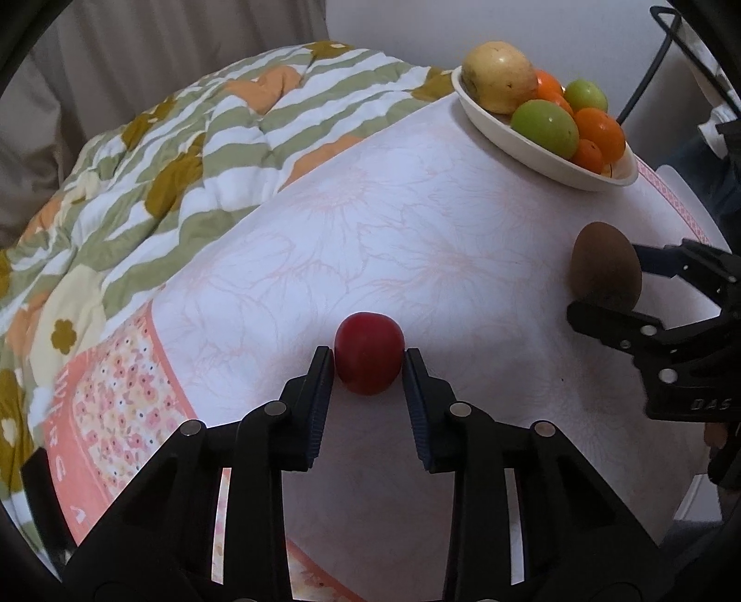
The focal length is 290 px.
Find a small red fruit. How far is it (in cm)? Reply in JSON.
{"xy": [369, 353], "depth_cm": 10.6}
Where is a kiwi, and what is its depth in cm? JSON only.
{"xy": [605, 267], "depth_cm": 11.1}
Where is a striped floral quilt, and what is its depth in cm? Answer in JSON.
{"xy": [185, 153], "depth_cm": 47.3}
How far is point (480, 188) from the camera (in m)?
0.178
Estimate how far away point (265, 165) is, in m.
0.434
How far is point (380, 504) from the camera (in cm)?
9.9
